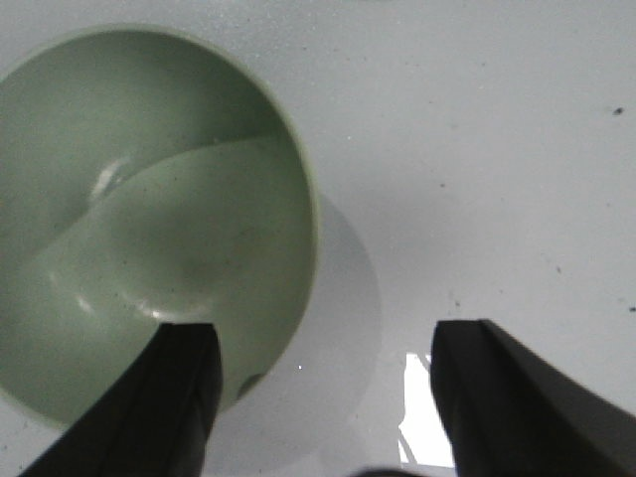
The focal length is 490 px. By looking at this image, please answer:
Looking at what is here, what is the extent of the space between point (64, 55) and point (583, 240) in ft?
0.707

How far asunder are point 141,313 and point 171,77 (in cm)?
10.5

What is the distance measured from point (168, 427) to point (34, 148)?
0.524ft

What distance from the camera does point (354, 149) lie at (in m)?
0.217

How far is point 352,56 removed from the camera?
220 millimetres

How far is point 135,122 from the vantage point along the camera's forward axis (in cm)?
20.8

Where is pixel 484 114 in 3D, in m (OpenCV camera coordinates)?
(0.074, -0.049, 0.213)

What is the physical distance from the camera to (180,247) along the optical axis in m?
0.222

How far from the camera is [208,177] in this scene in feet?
0.727

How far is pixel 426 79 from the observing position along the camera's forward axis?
0.216 m

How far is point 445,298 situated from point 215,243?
104 millimetres

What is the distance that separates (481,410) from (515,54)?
0.178m

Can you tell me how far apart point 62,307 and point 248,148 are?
104 millimetres

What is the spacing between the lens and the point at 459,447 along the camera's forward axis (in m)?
0.092

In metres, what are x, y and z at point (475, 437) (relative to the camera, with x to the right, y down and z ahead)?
(0.027, 0.035, 0.083)

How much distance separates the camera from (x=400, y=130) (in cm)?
21.6

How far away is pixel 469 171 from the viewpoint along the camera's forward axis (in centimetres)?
21.3

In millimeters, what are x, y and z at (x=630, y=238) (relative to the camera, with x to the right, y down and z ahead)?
(132, 5, 206)
